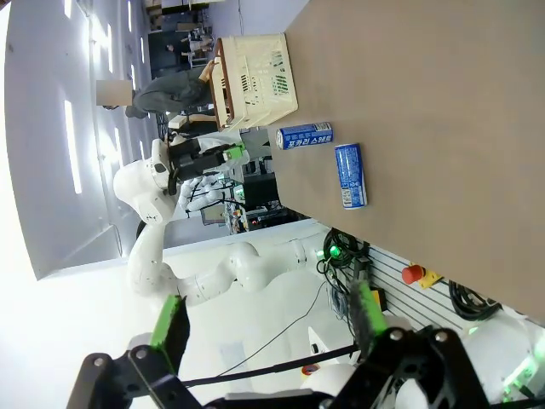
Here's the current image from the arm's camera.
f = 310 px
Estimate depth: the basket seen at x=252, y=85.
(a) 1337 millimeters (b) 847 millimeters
b

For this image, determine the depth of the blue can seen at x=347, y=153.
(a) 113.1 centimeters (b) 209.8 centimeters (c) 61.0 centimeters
c

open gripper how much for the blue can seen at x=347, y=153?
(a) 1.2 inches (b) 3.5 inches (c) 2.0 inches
c

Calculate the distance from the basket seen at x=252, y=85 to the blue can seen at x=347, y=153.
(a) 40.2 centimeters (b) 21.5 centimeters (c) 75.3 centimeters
a

